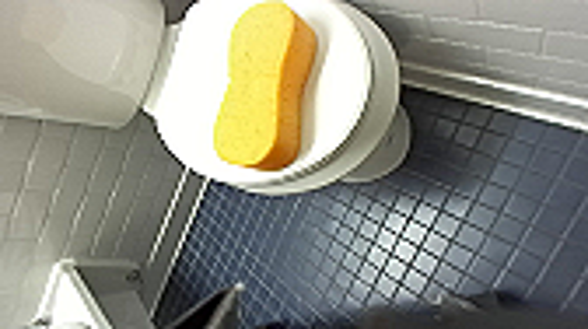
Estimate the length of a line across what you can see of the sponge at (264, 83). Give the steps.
Actual size ≈ 10.5 cm
Endpoints: (229, 78), (302, 90)
Size in pixels = √((302 − 229)² + (90 − 78)²) = 74 px
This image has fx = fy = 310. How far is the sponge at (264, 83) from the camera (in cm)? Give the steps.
Depth = focal length × actual size ÷ size in pixels = 310 × 10.5 ÷ 74 = 44.0 cm
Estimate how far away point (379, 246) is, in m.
0.802
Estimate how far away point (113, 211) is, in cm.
102.2
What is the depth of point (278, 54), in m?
0.400
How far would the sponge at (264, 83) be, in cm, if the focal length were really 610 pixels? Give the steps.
Depth = focal length × actual size ÷ size in pixels = 610 × 10.5 ÷ 74 = 86.6 cm
